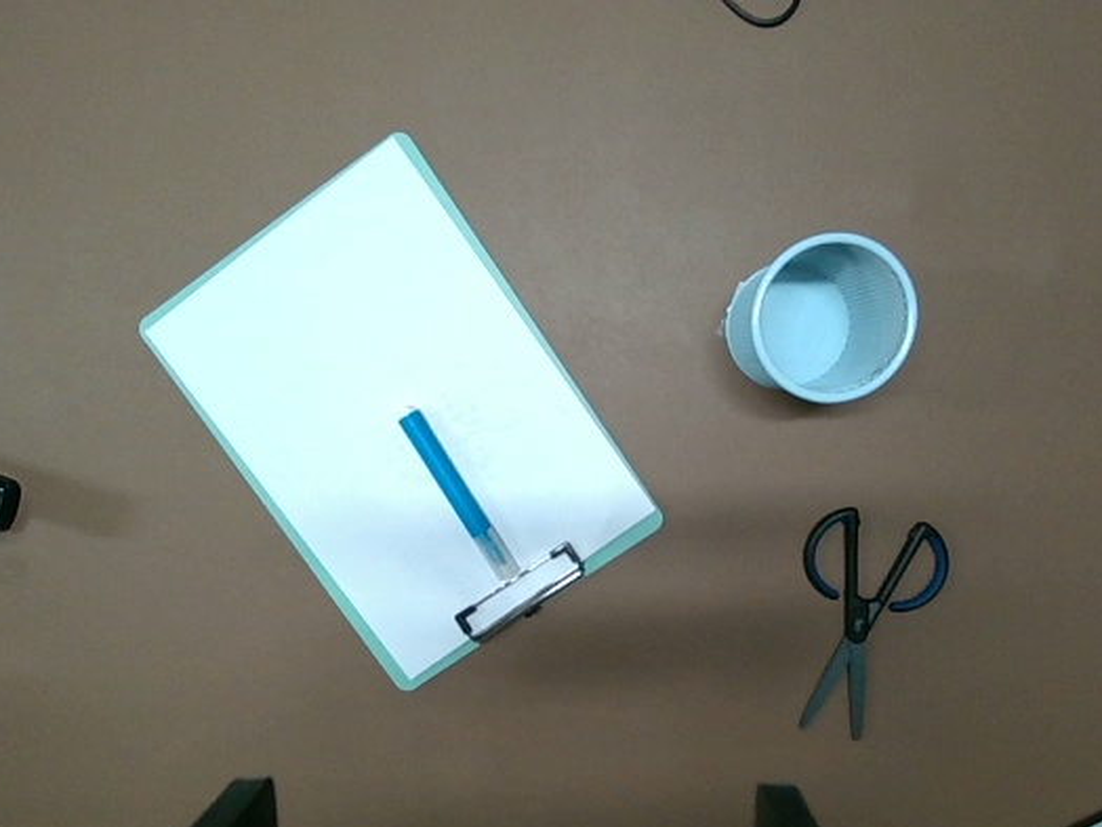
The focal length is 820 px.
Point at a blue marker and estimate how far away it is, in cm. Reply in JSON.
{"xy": [453, 491], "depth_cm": 53.5}
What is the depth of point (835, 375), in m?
0.505
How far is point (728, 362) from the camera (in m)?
0.537
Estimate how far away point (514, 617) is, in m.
0.559
